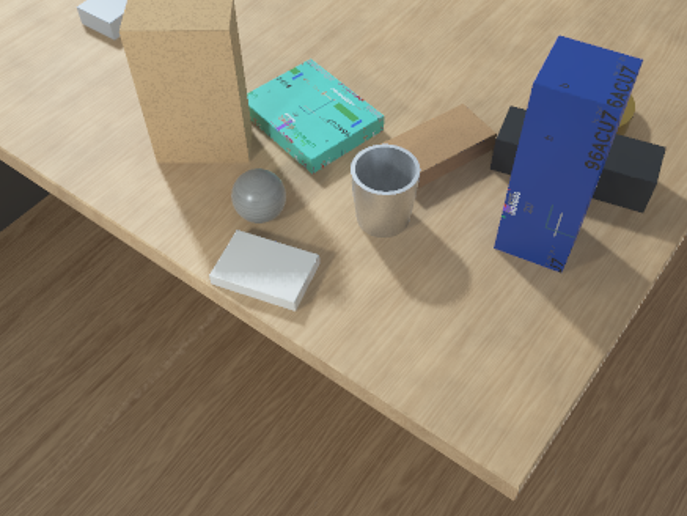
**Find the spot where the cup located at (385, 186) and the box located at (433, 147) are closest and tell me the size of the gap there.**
0.014 m.

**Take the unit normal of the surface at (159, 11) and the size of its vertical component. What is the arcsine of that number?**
90 deg.

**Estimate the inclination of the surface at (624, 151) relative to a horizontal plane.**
0 deg.

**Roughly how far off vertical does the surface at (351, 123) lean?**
89 deg.

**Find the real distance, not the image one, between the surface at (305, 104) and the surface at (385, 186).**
0.153 m.

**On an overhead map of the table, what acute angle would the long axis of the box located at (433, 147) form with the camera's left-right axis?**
34 deg.

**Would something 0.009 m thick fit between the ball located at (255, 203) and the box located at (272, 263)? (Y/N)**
Y.

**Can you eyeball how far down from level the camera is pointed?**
52 deg.

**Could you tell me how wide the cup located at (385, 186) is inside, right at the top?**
0.061 m.

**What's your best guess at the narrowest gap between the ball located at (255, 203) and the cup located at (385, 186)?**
0.071 m.

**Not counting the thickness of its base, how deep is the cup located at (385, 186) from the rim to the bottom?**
0.069 m.

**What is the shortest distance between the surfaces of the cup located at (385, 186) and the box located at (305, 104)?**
0.067 m.

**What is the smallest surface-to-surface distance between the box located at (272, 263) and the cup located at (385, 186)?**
0.061 m.

